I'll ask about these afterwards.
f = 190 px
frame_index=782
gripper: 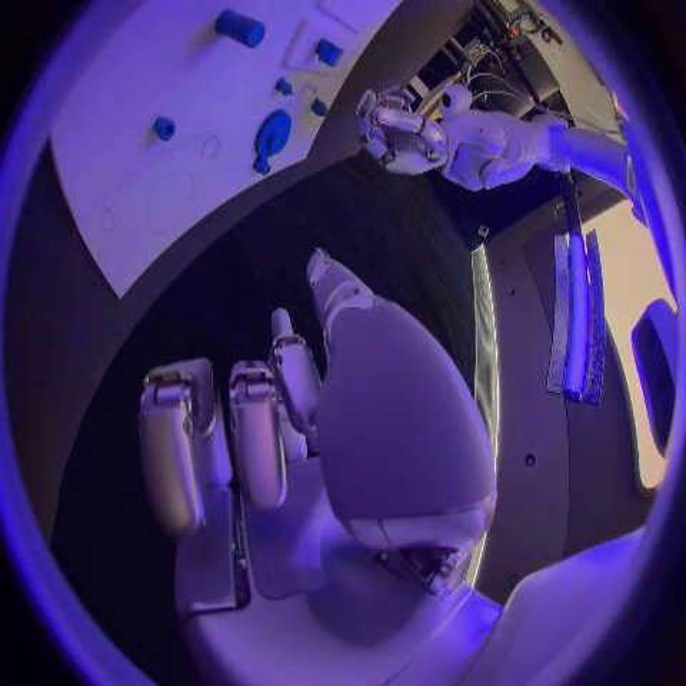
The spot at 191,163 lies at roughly 12.9 cm from the camera.
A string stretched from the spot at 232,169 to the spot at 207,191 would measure 4.1 cm.
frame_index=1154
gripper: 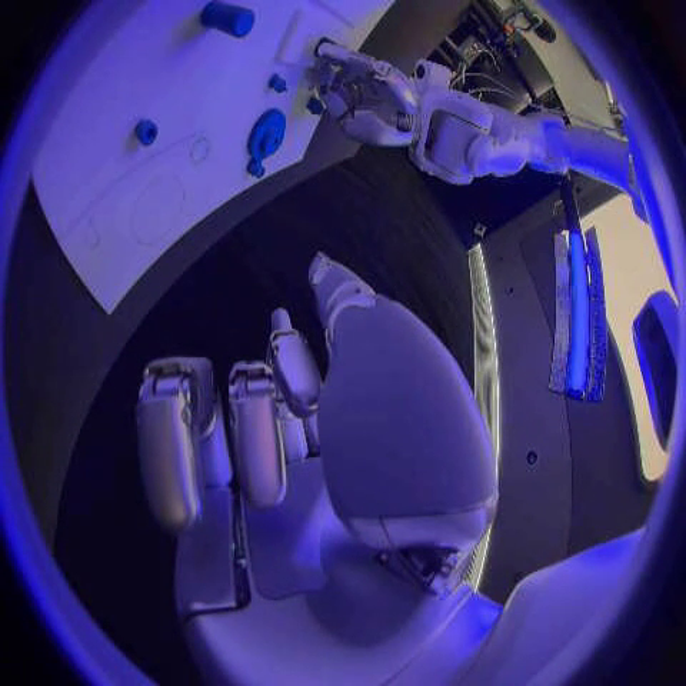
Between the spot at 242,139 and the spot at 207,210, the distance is 8.8 cm.
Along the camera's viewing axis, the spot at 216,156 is 14.8 cm out.
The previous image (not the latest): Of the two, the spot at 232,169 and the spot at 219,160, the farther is the spot at 232,169.
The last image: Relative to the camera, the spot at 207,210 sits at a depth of 20.1 cm.
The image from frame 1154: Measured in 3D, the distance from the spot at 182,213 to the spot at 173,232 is 2.1 cm.
